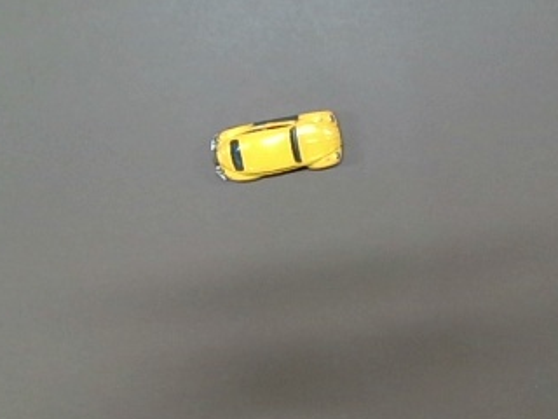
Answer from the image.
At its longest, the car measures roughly 109 mm.
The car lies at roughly 555 mm from the camera.
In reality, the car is 45 mm wide.
